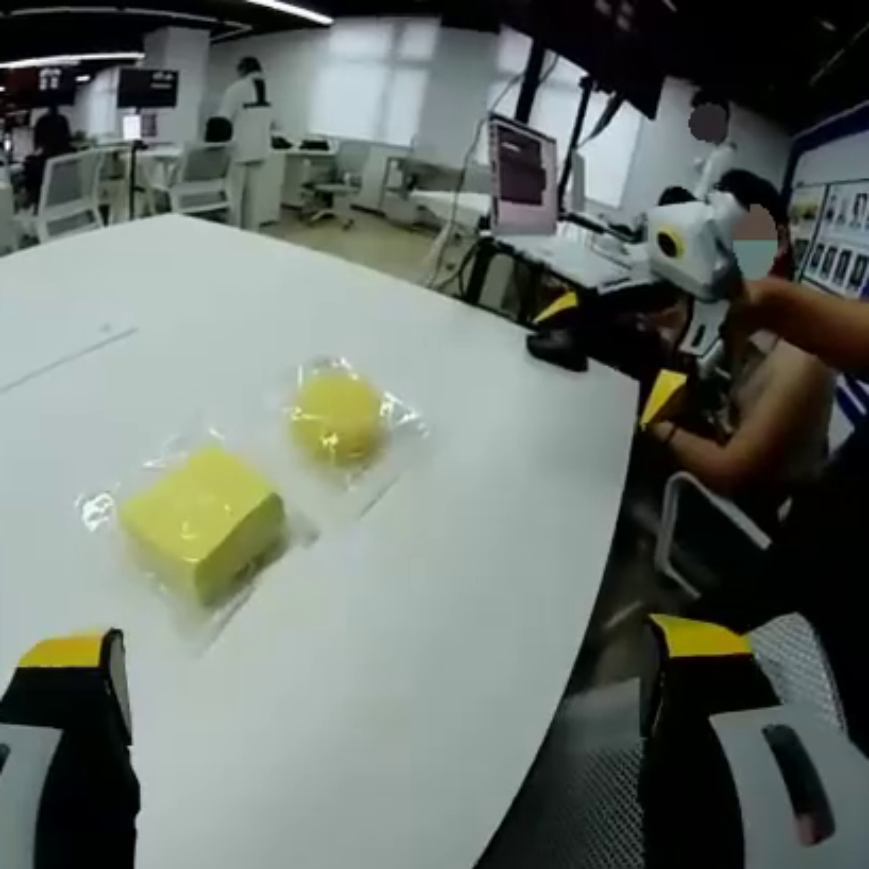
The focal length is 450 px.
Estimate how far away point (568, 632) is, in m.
0.267
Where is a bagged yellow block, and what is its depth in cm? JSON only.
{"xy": [213, 517], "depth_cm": 25.0}
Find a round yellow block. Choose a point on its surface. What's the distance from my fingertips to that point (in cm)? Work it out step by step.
Where the fingertips would meet: at (375, 596), depth: about 12.4 cm
Round yellow block: at (336, 417), depth: about 35.6 cm
Forward = object depth - fingertip depth = 35.6 - 12.4 = 23.2 cm
Right of the fingertips: about -3.5 cm
Down from the fingertips: about -5.4 cm
Total distance = sqrt(forward^2 + right^2 + down^2) = sqrt(23.2^2 + (-3.5)^2 + (-5.4)^2) = 24.1 cm
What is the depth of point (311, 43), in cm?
397.5
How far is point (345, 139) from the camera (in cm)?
435.4
